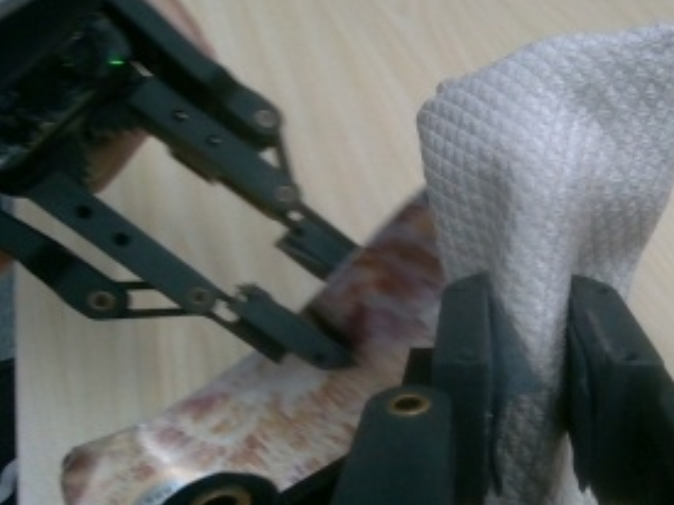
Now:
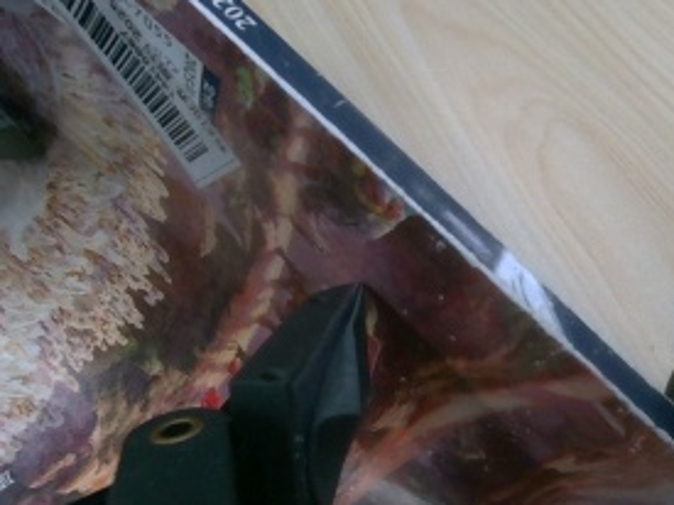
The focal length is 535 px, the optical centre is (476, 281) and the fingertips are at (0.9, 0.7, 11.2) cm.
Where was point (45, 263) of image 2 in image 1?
[307, 424]
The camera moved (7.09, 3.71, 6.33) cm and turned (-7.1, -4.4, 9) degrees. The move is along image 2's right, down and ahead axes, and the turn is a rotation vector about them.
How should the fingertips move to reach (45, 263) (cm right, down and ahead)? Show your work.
Same point in image 1: (307, 424)
Lens distortion: small
Corrected for the turn = (307, 424) rotated by (7.1, 4.4, -9) degrees = (373, 373)
Parallax in x = 373 - 45 = 328 px
Pixels from centre = 373 - 476 = -103 px
Depth = (focal length · move right - pixels from centre · move ahead) / parallax = (535 · 7.09 - (-103) · 6.33) / 328 = (3793.15 - (-651.99)) / 328 = 4445.14 / 328 = 13.6 cm
Right of the camera = (x - centre x) · depth / focal length = (45 - 476) · 13.6 / 535 = -11.0 cm
Down from the camera = (y - centre y) · depth / focal length = (263 - 281) · 13.6 / 535 = -0.5 cm
From the fingertips = (right, down, depth) - fingertips = (-11.0, -0.5, 13.6) - (0.9, 0.7, 11.2) = (-11.9, -1.2, 2.4) cm
If I closed now, would that point be between the fingertips? no
